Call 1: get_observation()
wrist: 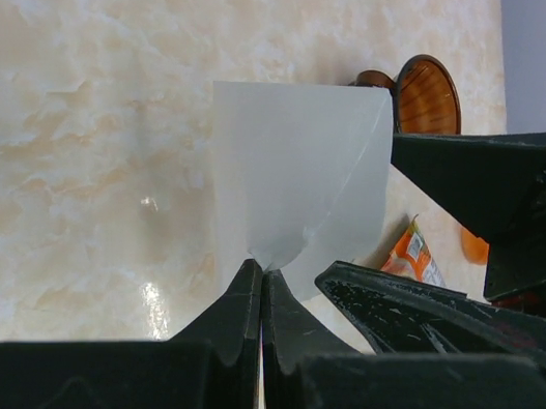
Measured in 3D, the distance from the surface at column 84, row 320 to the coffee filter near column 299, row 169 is 19.3 cm.
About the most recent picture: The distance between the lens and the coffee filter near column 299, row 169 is 14.9 cm.
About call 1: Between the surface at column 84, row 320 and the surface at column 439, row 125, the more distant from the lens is the surface at column 439, row 125.
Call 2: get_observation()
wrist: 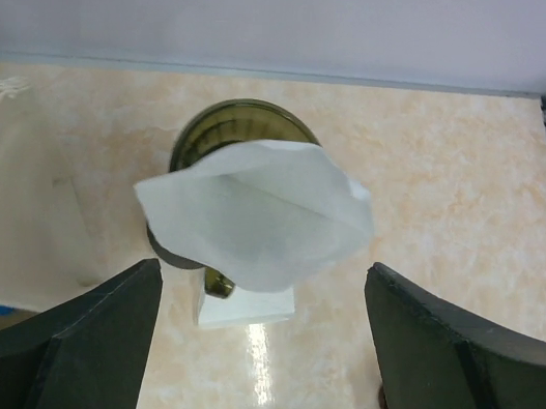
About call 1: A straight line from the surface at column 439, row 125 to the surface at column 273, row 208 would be 31.1 cm long.
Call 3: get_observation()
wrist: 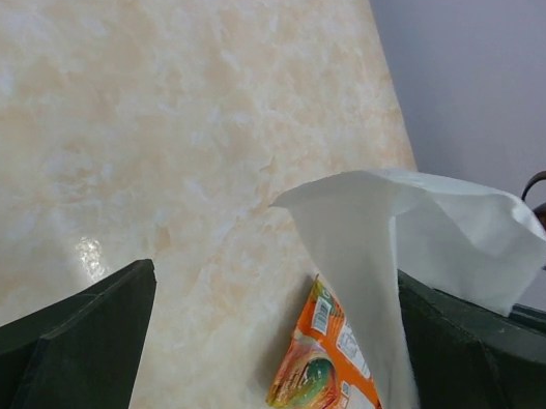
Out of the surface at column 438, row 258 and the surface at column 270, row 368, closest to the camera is the surface at column 438, row 258.
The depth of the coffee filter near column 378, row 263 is 12.3 cm.
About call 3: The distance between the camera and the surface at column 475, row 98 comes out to 59.2 cm.
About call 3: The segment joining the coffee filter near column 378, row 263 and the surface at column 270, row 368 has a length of 27.9 cm.
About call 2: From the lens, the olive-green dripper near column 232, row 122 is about 26.3 cm away.
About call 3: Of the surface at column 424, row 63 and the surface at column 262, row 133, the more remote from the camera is the surface at column 424, row 63.
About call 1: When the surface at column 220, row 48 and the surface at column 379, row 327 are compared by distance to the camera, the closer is the surface at column 379, row 327.
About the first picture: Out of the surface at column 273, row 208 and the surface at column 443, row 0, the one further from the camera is the surface at column 443, row 0.
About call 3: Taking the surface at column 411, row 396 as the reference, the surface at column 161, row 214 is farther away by 20.8 cm.
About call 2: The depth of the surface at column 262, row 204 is 25.2 cm.
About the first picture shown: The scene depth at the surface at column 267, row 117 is 15.2 cm.
